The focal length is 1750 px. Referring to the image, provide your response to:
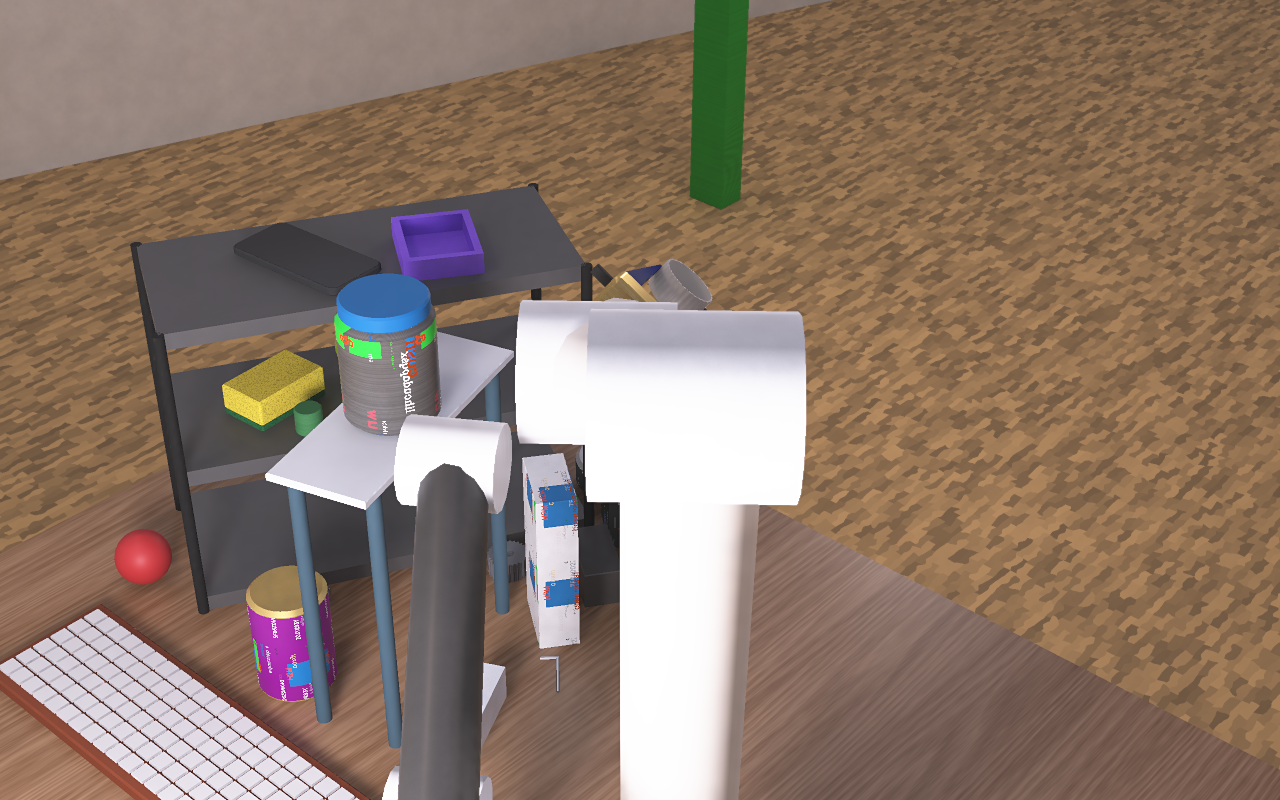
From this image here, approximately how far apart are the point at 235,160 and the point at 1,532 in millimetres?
1453

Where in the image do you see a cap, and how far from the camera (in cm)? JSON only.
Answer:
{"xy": [680, 286], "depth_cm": 152.6}

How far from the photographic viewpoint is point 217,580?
5.779 ft

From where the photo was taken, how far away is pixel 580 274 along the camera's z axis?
5.537 feet

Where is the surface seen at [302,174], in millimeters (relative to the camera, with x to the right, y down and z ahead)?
(-796, -532, 4136)

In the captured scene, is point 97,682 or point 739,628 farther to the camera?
point 97,682

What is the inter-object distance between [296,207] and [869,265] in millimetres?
1304

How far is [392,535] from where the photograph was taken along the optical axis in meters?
1.825

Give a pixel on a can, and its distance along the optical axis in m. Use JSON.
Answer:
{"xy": [286, 634], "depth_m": 1.590}

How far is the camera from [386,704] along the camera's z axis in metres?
1.563

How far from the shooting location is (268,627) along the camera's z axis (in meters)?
1.588

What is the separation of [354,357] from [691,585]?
21.12 inches

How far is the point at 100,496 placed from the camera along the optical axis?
3.076 metres

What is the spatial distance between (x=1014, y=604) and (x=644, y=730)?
1.851 meters

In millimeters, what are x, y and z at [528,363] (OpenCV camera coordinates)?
(-79, -26, 1247)

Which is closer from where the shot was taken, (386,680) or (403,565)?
(386,680)

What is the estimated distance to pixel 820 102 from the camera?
4.505 m

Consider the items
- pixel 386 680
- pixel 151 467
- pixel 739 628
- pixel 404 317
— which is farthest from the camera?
pixel 151 467

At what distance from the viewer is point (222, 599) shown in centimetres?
174.9
